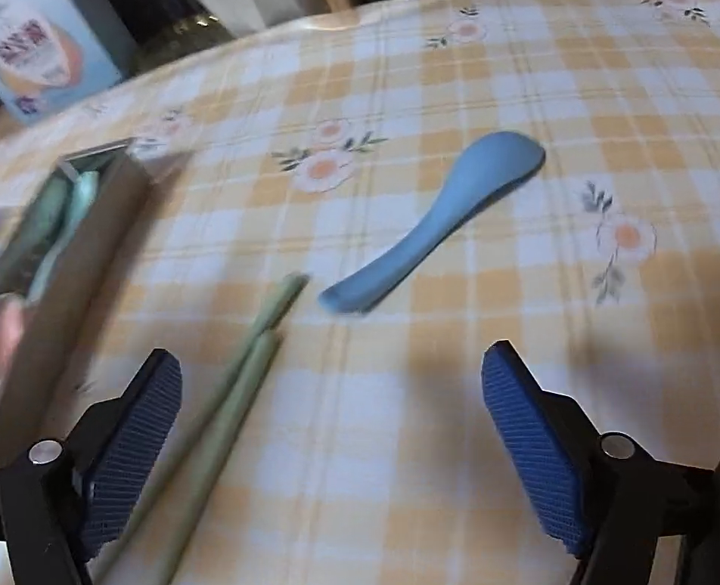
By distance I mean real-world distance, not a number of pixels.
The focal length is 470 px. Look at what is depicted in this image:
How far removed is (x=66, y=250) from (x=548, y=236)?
26.7cm

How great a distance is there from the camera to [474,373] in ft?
0.604

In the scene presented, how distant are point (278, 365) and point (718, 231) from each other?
223 millimetres

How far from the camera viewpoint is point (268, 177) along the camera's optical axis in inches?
11.27

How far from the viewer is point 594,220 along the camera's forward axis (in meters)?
0.204

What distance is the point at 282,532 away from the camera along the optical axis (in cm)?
16.7

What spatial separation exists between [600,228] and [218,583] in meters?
0.230

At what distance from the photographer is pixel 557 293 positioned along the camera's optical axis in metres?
0.191

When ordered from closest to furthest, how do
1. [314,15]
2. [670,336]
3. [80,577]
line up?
[80,577] < [670,336] < [314,15]

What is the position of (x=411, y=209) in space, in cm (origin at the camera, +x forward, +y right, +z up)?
(24.0, 2.7, 4.3)

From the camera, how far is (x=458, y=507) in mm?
157

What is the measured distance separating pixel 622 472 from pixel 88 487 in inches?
3.69

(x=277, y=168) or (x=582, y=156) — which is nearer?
(x=582, y=156)

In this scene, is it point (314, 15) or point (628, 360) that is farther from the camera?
point (314, 15)

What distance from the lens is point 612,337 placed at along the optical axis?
0.567 feet

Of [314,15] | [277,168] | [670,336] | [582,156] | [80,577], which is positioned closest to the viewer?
[80,577]

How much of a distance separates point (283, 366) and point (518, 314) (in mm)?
106

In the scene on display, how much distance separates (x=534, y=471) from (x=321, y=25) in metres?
0.405

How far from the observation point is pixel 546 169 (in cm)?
22.9

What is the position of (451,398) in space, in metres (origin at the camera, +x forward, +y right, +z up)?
(0.181, 0.036, -0.043)

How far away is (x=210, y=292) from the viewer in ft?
0.806

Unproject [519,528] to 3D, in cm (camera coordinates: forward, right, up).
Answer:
(14.6, 5.8, -8.6)

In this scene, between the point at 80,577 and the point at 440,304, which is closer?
the point at 80,577
